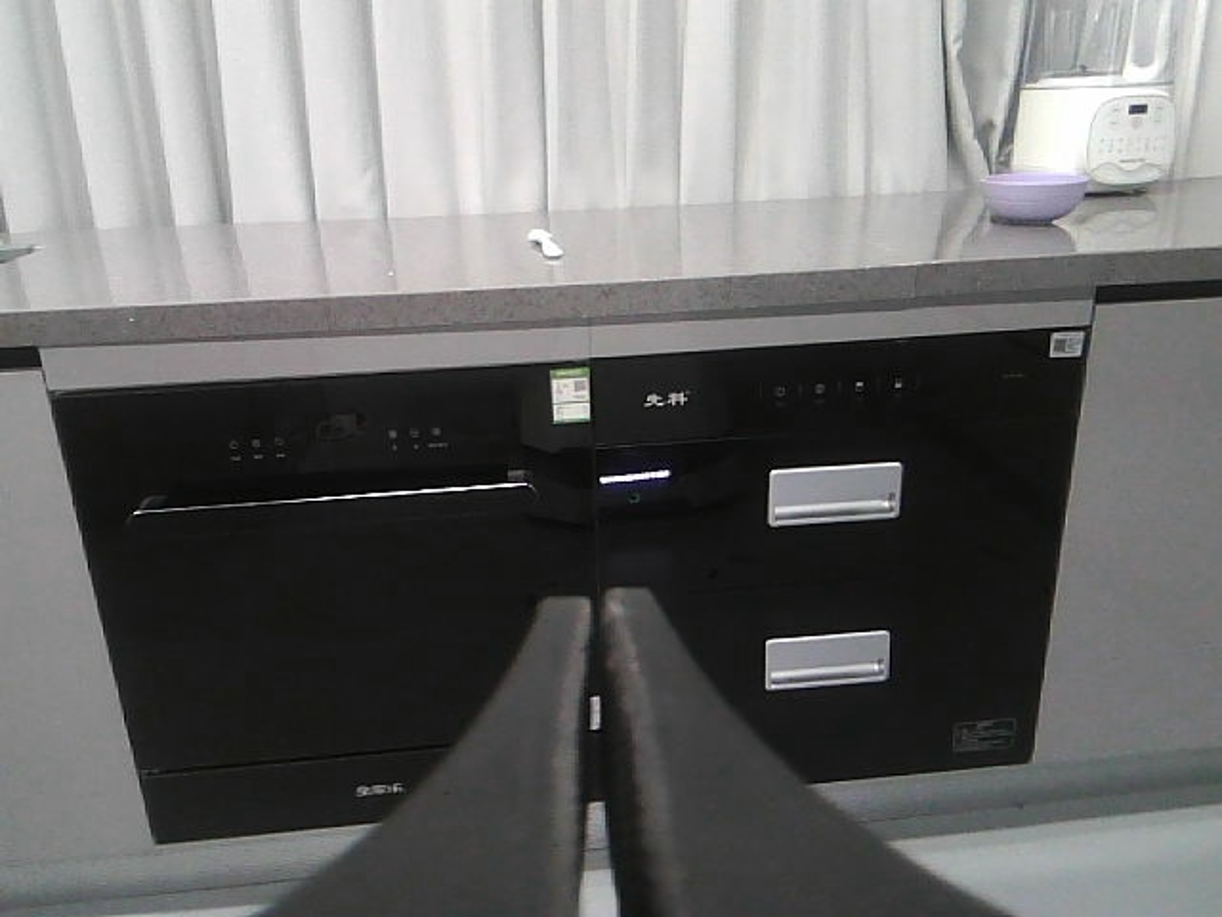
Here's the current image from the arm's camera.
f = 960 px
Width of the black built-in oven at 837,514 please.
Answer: around 580 millimetres
